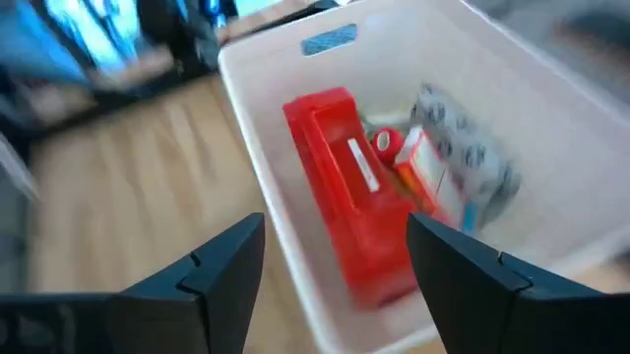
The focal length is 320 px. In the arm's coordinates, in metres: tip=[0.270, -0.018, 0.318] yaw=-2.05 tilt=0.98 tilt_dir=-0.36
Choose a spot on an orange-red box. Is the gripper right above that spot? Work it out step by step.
Orange-red box: at (423, 168)
Spot straight below the gripper: (367, 352)
Offset right in the picture ≈ 0.078 m
Offset up in the picture ≈ 0.164 m
Picture right, in the arm's axes = (cos(yaw), sin(yaw)) = (cos(-2.05), sin(-2.05)) = (-0.461, -0.887)
Picture up, in the arm's axes = (-sin(yaw), cos(yaw)) = (0.887, -0.461)
Move = offset right × picture right + offset up × picture up = 0.078 × (-0.461, -0.887) + 0.164 × (0.887, -0.461) = (0.110, -0.145) m
New position = tip + move = (0.270, -0.018) + (0.110, -0.145) = (0.380, -0.163) m
Distance to move = √(0.110² + (-0.145)²) = 0.182 m
Lined up (within 0.02 m)? 0.182 ≥ 0.02, so no
